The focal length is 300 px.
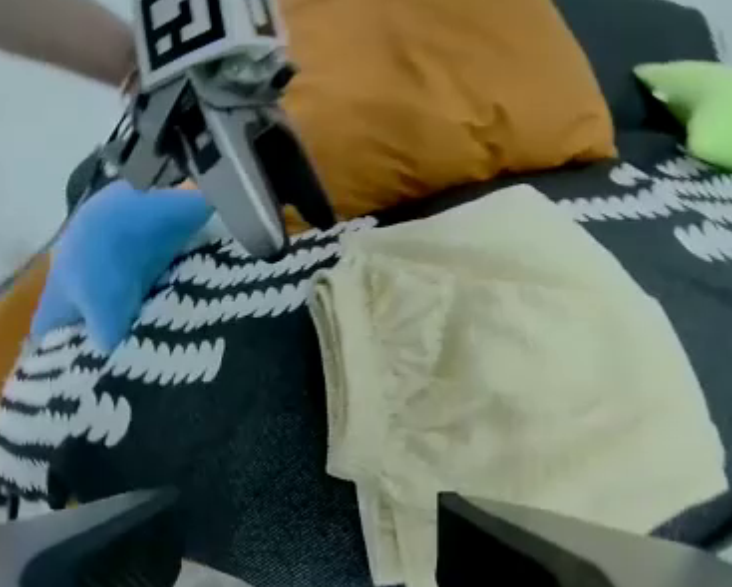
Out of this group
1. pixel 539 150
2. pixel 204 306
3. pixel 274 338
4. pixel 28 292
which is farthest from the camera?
pixel 28 292

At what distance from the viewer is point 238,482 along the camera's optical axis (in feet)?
0.487

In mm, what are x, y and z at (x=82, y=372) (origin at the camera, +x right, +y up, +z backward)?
(-346, -85, -259)

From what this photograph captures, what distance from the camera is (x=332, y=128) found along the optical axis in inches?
13.23

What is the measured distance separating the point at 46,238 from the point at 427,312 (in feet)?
3.975

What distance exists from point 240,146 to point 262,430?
174mm

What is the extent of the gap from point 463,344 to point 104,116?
34.36 inches

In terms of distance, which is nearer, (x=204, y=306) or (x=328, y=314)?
(x=328, y=314)

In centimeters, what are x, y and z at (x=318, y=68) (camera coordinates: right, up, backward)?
(-4.6, 27.5, -33.2)

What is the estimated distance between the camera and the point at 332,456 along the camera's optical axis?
136mm

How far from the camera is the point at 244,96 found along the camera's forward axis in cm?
16.6

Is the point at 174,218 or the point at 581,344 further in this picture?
the point at 174,218

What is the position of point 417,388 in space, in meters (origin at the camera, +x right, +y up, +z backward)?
(0.028, -0.049, -0.154)

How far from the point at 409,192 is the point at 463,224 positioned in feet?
0.600

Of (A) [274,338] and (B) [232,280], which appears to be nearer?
(A) [274,338]

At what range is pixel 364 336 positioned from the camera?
17.3cm

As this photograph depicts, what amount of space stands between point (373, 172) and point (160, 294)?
0.319 metres

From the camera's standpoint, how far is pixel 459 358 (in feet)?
0.521

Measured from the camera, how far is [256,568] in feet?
0.370

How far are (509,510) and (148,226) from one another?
1.497ft

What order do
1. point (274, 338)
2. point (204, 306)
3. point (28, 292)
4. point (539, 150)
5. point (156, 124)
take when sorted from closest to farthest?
point (156, 124) < point (274, 338) < point (204, 306) < point (539, 150) < point (28, 292)

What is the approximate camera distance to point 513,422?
0.132 metres

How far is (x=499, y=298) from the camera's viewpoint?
0.172m
